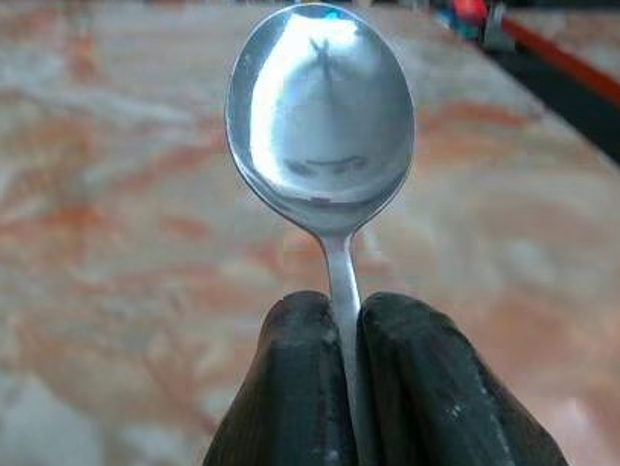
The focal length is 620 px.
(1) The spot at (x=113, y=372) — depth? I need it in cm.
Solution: Roughly 20.1cm from the viewpoint.
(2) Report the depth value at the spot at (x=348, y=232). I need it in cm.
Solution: Estimated at 12.1cm.
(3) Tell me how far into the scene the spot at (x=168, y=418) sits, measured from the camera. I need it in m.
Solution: Approximately 0.186m.
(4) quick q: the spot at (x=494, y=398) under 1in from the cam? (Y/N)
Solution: N
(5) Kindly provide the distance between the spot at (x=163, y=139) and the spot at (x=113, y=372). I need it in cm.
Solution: approx 20.3cm
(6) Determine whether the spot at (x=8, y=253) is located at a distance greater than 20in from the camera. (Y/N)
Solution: N
